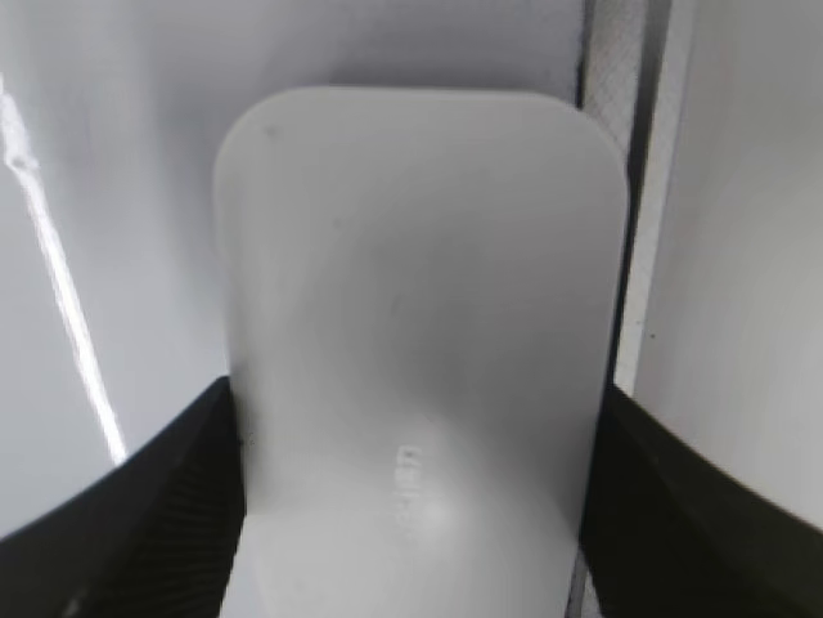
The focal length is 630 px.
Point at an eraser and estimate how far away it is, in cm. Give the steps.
Pixel: (412, 296)
Endpoints: (230, 352), (607, 352)
Size in the image = 607 - 230 = 377 px
True size: about 6.1 cm
Depth = focal length * true size / size in the image = 630 * 6.1 / 377 = 10.2 cm
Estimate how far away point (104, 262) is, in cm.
13.3
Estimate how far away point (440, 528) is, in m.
0.114
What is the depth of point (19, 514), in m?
0.167
